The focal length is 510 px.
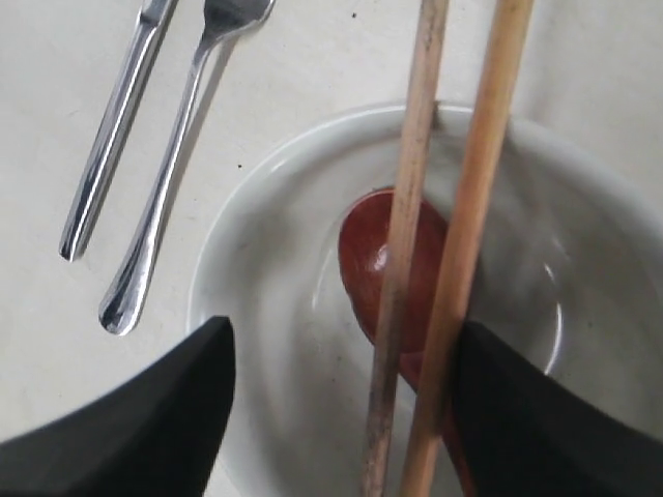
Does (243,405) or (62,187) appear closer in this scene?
(243,405)

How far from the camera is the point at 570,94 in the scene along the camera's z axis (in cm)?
14.9

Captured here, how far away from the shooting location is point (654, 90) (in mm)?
142

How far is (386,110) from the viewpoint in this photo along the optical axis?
119mm

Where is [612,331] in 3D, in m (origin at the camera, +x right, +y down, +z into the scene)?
(0.075, 0.028, 0.137)

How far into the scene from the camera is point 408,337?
14.6 centimetres

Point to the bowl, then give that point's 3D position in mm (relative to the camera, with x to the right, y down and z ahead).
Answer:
(259, 259), at (-21, 9, 153)

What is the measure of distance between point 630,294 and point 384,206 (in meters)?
0.068

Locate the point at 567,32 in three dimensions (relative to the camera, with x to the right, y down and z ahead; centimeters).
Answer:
(6.8, -5.6, 14.8)

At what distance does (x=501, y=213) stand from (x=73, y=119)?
0.601 ft

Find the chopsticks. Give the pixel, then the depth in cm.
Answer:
(409, 207), 11.3 cm

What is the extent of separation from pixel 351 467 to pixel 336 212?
0.265ft

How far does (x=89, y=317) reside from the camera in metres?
0.237

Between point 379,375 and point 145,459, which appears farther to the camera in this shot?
point 379,375

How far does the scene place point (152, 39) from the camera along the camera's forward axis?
0.660 feet

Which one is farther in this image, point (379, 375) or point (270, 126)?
point (270, 126)

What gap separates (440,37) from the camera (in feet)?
0.354

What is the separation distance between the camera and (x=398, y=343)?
0.394ft

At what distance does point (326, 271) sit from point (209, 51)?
9.4 centimetres
